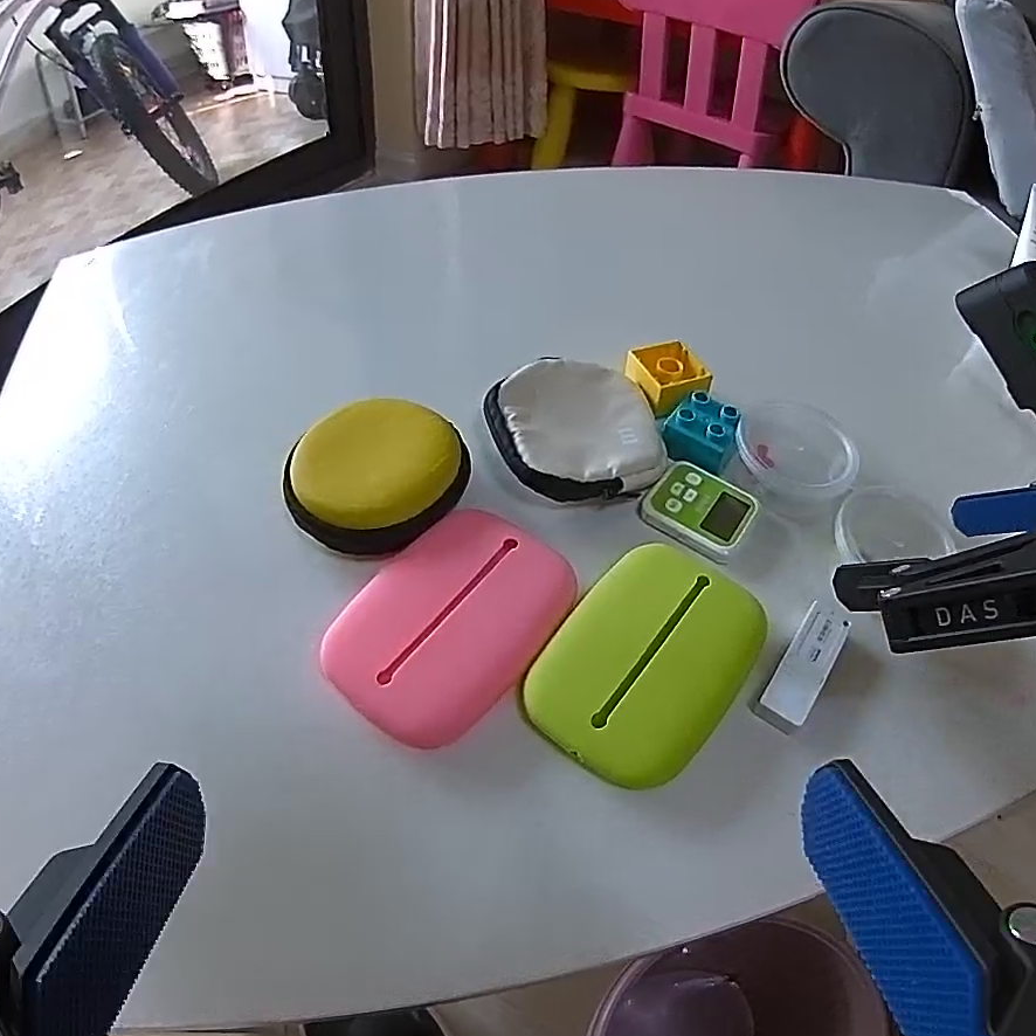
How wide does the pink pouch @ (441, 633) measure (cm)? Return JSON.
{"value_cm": 9.7}
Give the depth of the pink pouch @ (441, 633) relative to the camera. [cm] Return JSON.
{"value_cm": 26.1}
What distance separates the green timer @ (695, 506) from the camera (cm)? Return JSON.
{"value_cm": 30.8}
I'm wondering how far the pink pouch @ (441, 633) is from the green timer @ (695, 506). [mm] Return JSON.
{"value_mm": 127}
